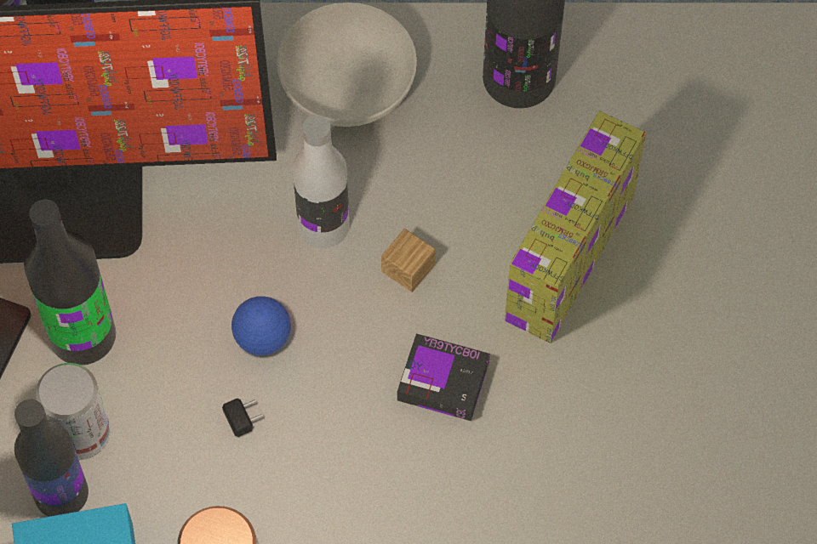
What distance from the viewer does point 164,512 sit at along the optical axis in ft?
8.082

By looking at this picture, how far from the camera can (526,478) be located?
97.67 inches

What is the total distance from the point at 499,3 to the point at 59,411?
65.9 cm

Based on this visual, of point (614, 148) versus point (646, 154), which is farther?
point (646, 154)

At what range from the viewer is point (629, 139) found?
2.495 meters

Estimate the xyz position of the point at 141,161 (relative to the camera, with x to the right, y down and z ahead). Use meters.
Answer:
(-0.303, -0.126, 2.558)

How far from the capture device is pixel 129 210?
8.579ft

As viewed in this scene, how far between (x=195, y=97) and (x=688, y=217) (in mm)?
599

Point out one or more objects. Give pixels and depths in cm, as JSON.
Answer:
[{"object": "box", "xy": [574, 226], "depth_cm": 244.8}, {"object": "cube", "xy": [408, 260], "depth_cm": 254.9}]

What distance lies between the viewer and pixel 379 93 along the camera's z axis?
8.825ft

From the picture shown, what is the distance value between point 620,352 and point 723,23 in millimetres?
460

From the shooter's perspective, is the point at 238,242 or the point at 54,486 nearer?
the point at 54,486

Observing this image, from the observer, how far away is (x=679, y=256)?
260.1cm

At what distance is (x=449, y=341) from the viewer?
2553 mm

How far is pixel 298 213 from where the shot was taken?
100.91 inches

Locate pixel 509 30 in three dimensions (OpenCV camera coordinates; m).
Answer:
(0.114, -0.273, 2.538)

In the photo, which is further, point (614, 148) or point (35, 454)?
point (614, 148)

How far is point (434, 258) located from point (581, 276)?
17.1 centimetres
